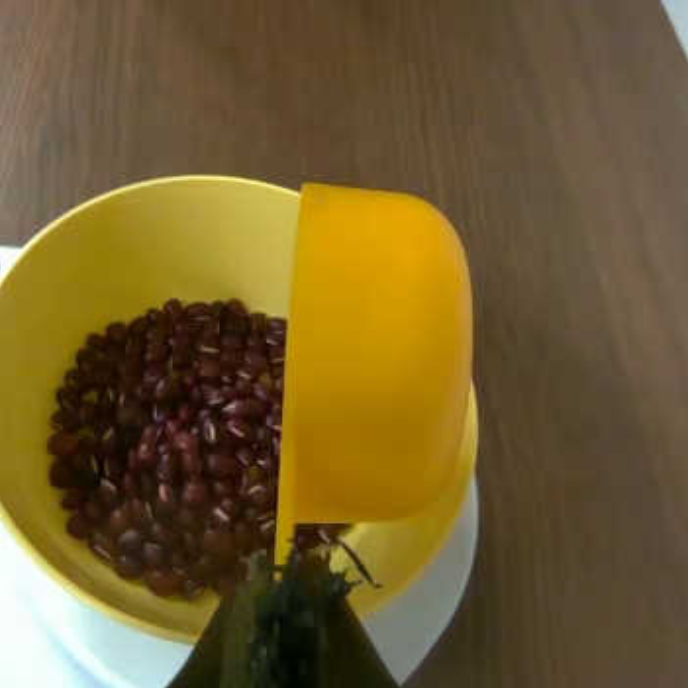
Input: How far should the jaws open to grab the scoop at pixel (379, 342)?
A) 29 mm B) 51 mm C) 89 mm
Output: A) 29 mm
